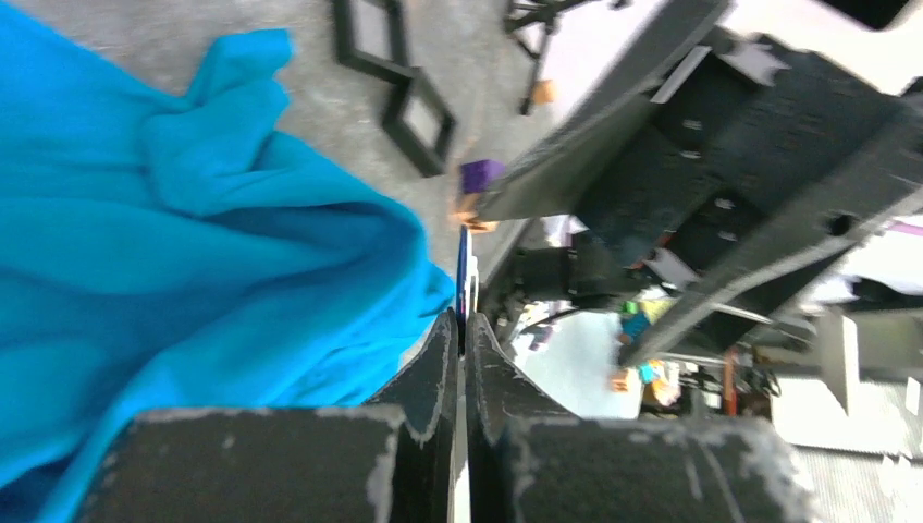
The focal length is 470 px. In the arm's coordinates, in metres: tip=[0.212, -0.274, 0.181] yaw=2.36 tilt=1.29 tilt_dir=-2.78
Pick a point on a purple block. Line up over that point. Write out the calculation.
Purple block: pixel (476, 168)
Spot straight below the gripper: (293, 328)
Gap right in the picture ≈ 0.252 m
Gap up in the picture ≈ 0.169 m
Picture right, in the arm's axes = (cos(yaw), sin(yaw)) = (cos(2.36), sin(2.36)) = (-0.710, 0.704)
Picture up, in the arm's axes = (-sin(yaw), cos(yaw)) = (-0.704, -0.710)
Move = gap right × picture right + gap up × picture up = 0.252 × (-0.710, 0.704) + 0.169 × (-0.704, -0.710) = (-0.298, 0.057) m
Goal = tip + move = (0.212, -0.274) + (-0.298, 0.057) = (-0.086, -0.217) m
Distance to move = √((-0.298)² + 0.057²) = 0.303 m
Lined up before the move (within 0.02 m)? 0.303 ≥ 0.02, so no
